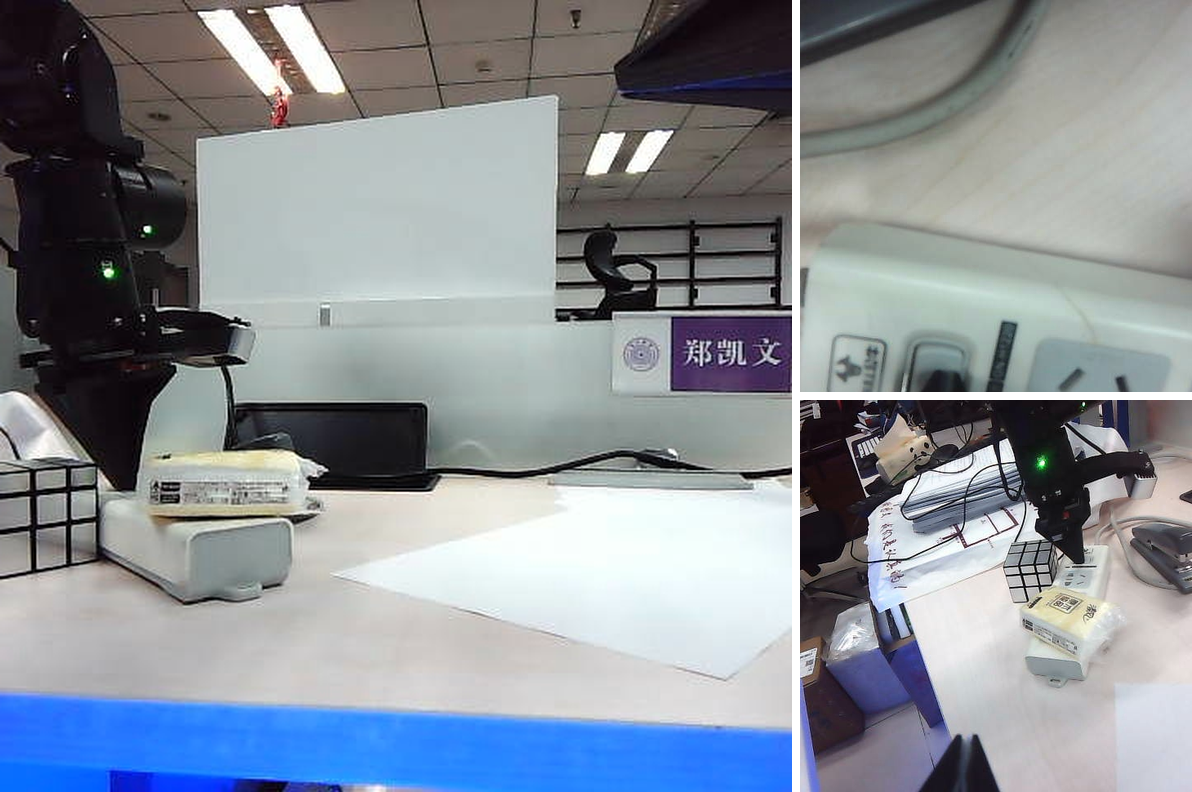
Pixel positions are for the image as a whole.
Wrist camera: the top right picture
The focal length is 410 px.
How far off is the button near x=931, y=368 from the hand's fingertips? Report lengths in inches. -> about 0.2 inches
